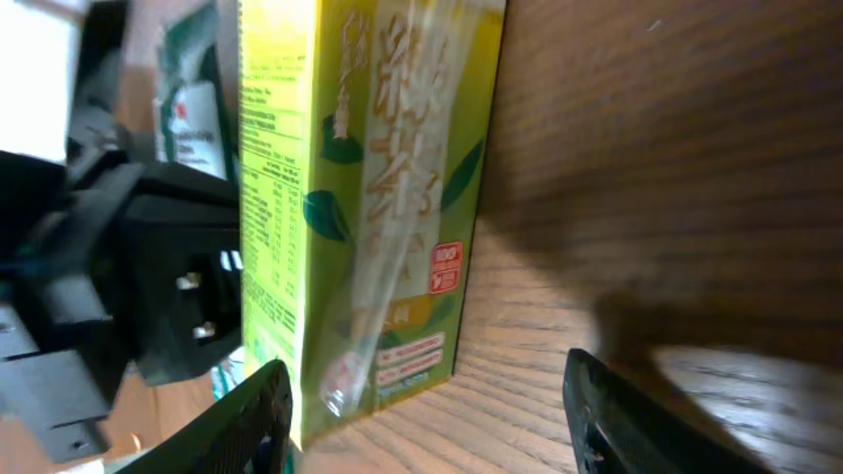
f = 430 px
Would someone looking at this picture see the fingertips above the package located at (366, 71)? No.
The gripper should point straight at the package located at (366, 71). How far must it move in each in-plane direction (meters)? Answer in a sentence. It needs 0.010 meters left and 0.065 meters up.
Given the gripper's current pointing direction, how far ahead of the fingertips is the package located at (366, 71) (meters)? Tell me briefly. Looks like 0.021 meters.
